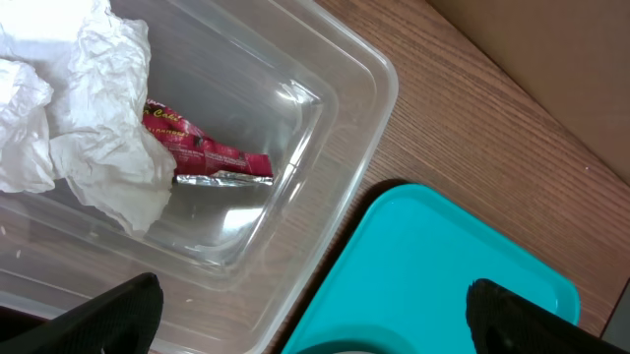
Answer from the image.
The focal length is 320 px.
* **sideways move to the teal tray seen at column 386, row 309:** right by 6.9cm
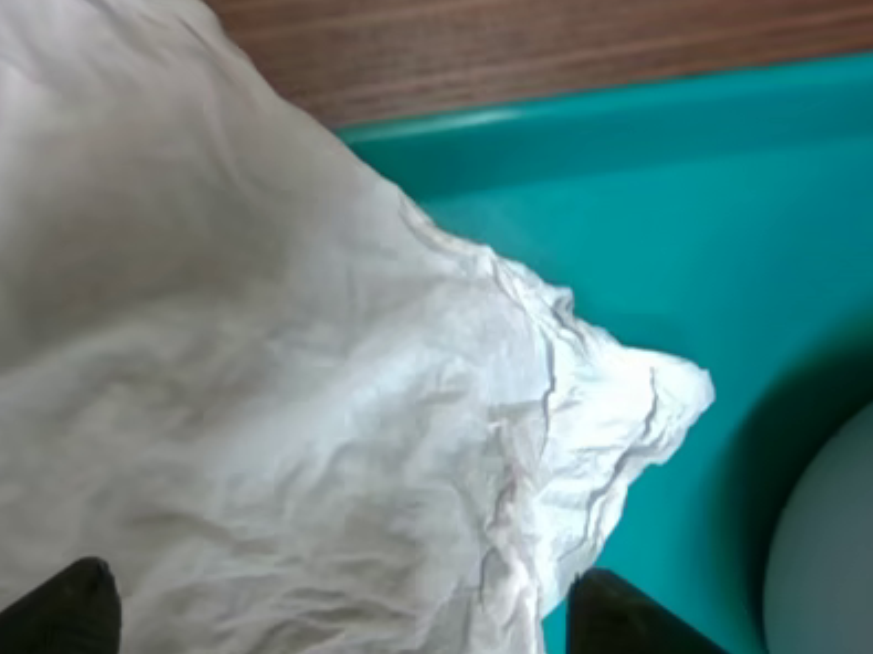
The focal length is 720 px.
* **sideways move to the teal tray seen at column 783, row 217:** right by 9.3cm
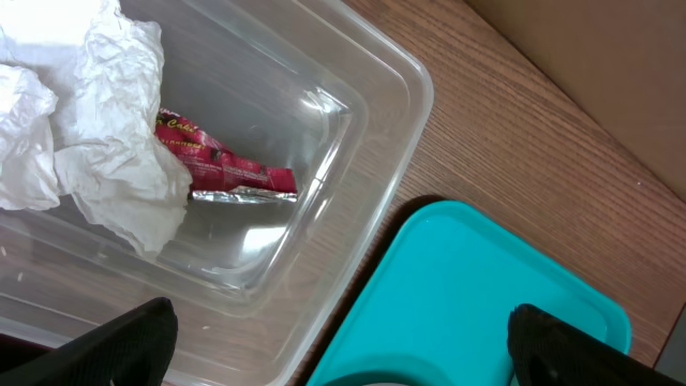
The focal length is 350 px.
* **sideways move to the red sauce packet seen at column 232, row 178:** left by 7.0cm
